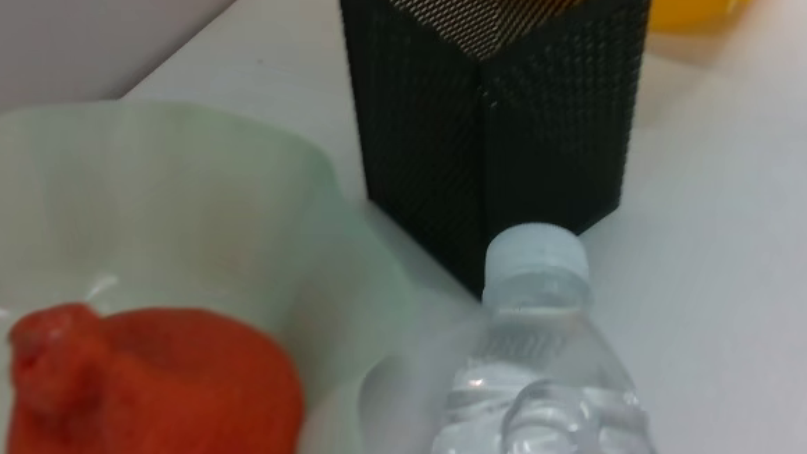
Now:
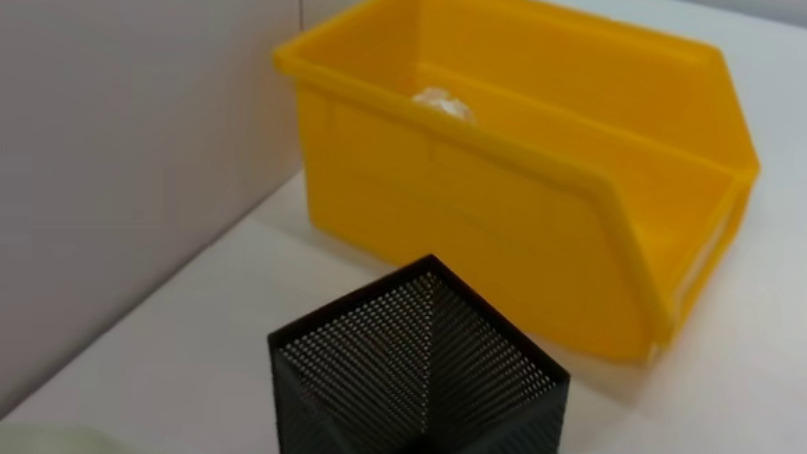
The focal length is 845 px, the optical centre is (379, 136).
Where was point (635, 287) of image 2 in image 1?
out of view
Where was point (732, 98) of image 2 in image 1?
out of view
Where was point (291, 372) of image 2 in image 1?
out of view
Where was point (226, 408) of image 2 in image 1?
[297, 106]
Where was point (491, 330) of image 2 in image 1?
out of view
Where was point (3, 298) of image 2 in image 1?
[63, 5]
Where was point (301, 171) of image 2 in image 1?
out of view
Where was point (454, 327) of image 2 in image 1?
out of view
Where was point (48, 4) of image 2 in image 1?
out of view
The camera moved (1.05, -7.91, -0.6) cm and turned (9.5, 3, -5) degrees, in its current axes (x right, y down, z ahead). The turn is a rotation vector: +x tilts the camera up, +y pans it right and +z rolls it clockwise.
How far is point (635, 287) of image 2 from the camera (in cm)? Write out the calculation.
Same point in image 1: out of view, so can't triangulate
Estimated depth ≈ 36.4 cm
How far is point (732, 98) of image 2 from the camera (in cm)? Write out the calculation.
Same point in image 1: out of view, so can't triangulate
Estimated depth ≈ 43.5 cm
